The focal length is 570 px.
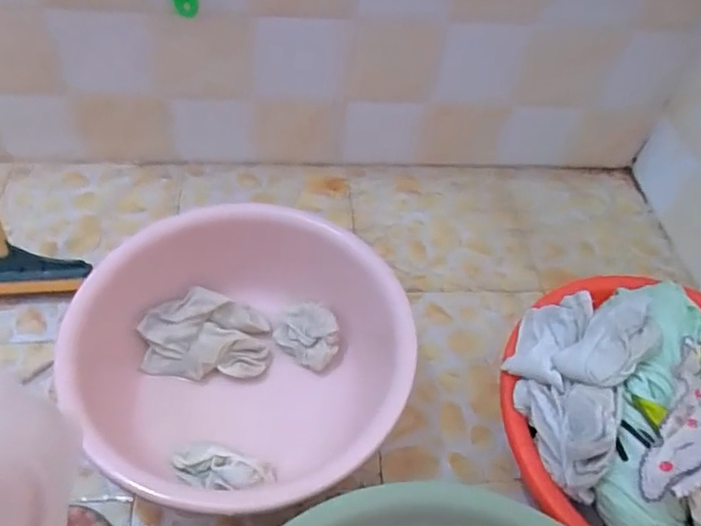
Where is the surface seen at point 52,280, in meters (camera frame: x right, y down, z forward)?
(-0.428, 0.026, 0.806)

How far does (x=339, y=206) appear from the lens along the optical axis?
1010mm

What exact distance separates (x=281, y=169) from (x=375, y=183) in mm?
175

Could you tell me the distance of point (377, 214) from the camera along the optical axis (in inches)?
39.44

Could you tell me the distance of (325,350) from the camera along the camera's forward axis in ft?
2.551

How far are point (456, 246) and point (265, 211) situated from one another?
1.205 feet

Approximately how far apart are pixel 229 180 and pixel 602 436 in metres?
0.729

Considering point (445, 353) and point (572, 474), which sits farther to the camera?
point (445, 353)

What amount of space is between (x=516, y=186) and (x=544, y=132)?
11.4 cm

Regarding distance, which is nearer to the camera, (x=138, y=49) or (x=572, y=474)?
(x=572, y=474)

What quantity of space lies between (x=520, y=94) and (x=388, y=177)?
277 millimetres

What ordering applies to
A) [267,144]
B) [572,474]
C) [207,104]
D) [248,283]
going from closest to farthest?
[572,474] < [248,283] < [207,104] < [267,144]

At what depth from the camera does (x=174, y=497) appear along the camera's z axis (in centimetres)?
53.5

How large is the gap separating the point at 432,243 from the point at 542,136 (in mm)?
318

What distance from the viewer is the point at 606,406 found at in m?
0.561

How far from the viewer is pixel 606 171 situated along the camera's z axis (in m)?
1.112

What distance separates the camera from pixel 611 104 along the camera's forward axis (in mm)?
1036

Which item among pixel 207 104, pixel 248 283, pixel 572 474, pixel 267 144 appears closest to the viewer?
pixel 572 474

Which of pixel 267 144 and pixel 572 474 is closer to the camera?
pixel 572 474

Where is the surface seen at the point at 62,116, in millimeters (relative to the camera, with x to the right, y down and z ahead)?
(-469, -238, 916)

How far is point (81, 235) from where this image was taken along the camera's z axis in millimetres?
910

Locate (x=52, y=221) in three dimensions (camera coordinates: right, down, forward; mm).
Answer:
(-488, -68, 919)

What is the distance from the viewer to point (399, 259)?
0.944 m
